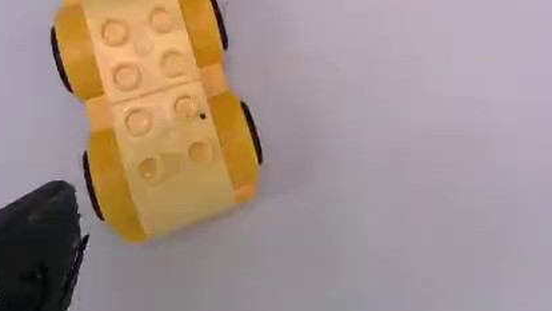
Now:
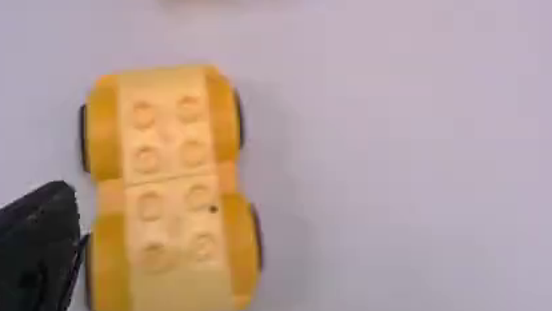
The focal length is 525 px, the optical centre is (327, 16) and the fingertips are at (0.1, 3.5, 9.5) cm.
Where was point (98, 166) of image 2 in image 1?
[79, 85]
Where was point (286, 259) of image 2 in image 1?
[284, 145]
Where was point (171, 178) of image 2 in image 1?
[154, 91]
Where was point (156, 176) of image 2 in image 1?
[140, 91]
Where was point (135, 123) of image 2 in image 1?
[108, 41]
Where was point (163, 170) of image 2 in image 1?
[145, 84]
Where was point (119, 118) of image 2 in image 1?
[90, 38]
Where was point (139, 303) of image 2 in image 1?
[143, 212]
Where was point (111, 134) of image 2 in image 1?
[86, 53]
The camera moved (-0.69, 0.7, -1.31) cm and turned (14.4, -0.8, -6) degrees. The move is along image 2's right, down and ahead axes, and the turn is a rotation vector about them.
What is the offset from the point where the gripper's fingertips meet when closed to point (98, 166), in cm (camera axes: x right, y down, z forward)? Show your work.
In image 1: (79, 85)
Lens distortion: small
Corrected for the turn = (79, 85) rotated by (-14.4, 0.8, 6) degrees = (60, 197)
Disparity in x = 60 − 98 = -38 px
Pixels from centre = 60 − 327 = -267 px
Depth = (focal length × move right − pixels from centre × move ahead) / disparity = (525 × (-0.69) − (-267) × (-1.31)) / (-38) = (-362.25 − 349.77) / (-38) = -712.02 / (-38) = 18.7 cm
Right of the camera = (x − centre x) × depth / focal length = (98 − 327) × 18.7 / 525 = -8.2 cm
Down from the camera = (y − centre y) × depth / focal length = (166 − 16) × 18.7 / 525 = 5.3 cm
From the fingertips = (right, down, depth) − fingertips = (-8.2, 5.3, 18.7) − (0.1, 3.5, 9.5) = (-8.3, 1.8, 9.2) cm
Between the fingers? no
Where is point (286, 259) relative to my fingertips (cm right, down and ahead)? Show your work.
In image 1: (284, 145)
Lens distortion: small
Corrected for the turn = (284, 145) rotated by (-14.4, 0.8, 6) degrees = (266, 291)
Disparity in y = 291 − 259 = 32 px
Pixels from centre = 291 − 16 = 275 px
Depth = (focal length × move down − pixels from centre × move ahead) / disparity = (525 × 0.7 − 275 × (-1.31)) / 32 = (367.5 − (-360.25)) / 32 = 727.75 / 32 = 22.7 cm
Right of the camera = (x − centre x) × depth / focal length = (286 − 327) × 22.7 / 525 = -1.8 cm
Down from the camera = (y − centre y) × depth / focal length = (259 − 16) × 22.7 / 525 = 10.5 cm
From the fingertips = (right, down, depth) − fingertips = (-1.8, 10.5, 22.7) − (0.1, 3.5, 9.5) = (-1.9, 7.0, 13.2) cm
Between the fingers? no
